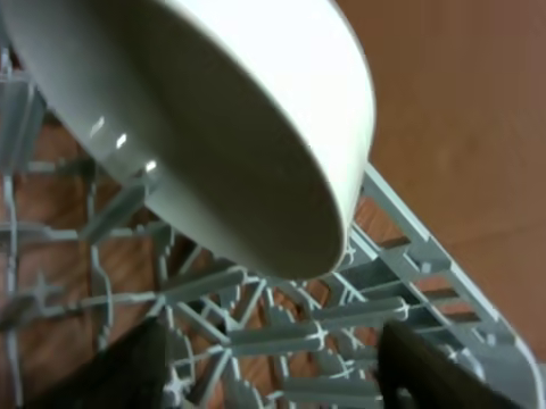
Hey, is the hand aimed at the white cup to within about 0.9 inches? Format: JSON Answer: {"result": false}
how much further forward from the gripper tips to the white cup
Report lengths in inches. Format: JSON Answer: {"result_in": 2.9}
